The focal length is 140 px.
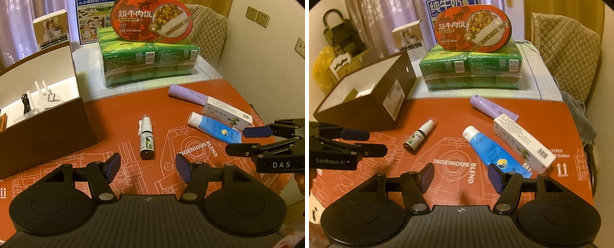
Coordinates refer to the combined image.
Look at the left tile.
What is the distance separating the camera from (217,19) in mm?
624

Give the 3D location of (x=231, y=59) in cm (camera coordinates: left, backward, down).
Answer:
(-58.1, -81.2, -43.0)

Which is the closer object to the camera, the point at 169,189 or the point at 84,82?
the point at 169,189

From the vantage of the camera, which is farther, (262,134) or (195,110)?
(195,110)

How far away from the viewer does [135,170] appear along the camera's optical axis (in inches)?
9.12

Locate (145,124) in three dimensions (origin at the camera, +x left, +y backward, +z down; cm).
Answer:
(0.7, -27.1, 0.6)

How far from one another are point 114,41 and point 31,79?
25.8cm

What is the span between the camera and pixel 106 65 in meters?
0.298

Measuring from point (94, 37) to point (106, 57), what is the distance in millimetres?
345

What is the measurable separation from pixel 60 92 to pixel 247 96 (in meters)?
1.026

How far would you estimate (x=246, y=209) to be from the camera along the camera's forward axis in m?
0.042

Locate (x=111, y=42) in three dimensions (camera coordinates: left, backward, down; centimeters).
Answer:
(9.5, -31.8, -20.1)

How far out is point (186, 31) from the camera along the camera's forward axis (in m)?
0.316

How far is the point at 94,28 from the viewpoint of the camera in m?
0.474

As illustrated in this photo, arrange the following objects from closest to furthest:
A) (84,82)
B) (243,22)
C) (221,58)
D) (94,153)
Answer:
(94,153), (84,82), (243,22), (221,58)

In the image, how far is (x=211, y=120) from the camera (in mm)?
286

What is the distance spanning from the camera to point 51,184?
6.0cm

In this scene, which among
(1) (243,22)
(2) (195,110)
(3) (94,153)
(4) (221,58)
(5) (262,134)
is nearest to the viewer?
(5) (262,134)

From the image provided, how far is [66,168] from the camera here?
0.081m

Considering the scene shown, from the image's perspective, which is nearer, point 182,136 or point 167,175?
point 167,175

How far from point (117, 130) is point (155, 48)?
0.709 feet

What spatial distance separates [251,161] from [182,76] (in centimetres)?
30.5

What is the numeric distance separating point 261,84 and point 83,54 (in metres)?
0.974
